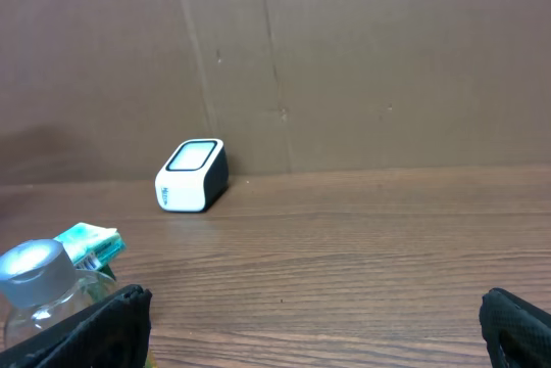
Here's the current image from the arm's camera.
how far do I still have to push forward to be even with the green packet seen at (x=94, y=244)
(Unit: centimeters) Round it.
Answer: 16
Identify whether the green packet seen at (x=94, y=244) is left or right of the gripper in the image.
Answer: left
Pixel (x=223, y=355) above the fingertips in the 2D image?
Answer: no
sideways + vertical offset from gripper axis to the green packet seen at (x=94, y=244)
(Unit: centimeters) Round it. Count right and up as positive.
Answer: [-20, -9]
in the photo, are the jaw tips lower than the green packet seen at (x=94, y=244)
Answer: yes
